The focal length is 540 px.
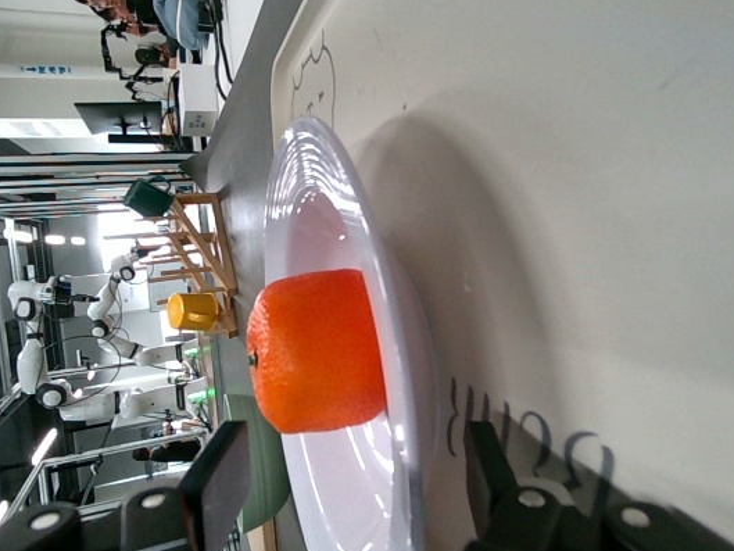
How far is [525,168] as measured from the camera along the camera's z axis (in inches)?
5.42

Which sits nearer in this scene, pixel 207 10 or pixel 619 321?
pixel 619 321

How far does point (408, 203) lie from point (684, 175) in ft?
0.394

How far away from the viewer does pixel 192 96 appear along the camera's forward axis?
3.466 feet

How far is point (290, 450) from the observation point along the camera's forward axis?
0.328 m

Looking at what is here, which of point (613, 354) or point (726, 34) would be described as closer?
point (726, 34)

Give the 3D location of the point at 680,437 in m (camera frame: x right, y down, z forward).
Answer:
(0.059, 0.031, 0.100)

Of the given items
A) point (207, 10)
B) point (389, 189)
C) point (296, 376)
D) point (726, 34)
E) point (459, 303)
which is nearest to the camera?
point (726, 34)

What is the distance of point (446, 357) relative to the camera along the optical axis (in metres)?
0.189

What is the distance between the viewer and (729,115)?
85 millimetres

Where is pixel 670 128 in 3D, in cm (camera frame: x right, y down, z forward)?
(5.6, -2.7, 9.6)

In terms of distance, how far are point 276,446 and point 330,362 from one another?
0.350 meters

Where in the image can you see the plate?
(328, 193)

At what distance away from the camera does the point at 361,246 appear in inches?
6.00

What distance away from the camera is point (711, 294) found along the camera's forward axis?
9.1 centimetres

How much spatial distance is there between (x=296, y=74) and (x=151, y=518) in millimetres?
316

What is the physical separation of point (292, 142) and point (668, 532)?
0.611ft

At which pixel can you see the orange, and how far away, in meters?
[318, 351], 0.201 meters

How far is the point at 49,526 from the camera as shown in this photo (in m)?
0.107
